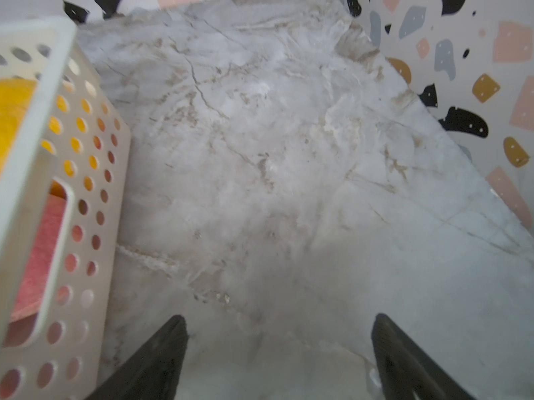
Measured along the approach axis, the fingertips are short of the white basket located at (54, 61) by 73 mm.
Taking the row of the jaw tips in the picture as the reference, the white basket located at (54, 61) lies above it.
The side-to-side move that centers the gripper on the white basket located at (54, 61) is 121 mm to the left.
